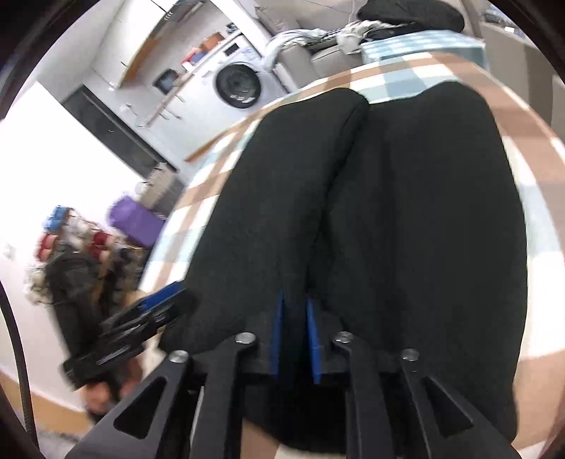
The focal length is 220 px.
Checking: how far is the spot at <170, 194> from my camera right now? A rough figure will do. 145 cm
The spot at <162, 97> — depth? A rough figure will do. 184 cm
From where the camera stands, is the spot at <377, 243> or the spot at <365, 174> closer? The spot at <377, 243>
is the spot at <445, 361> nearer to camera compared to the spot at <191, 90>
Yes or no? Yes
Compute the depth of the spot at <163, 244> in camera coordinates. A rough figure will do. 40 cm
Measure how far the spot at <191, 90> and the spot at <365, 174> are from each other. A rough figure will do. 248 cm
In the actual world, the spot at <163, 244> is how far from the spot at <377, 243>? A rough figure will do. 42 cm
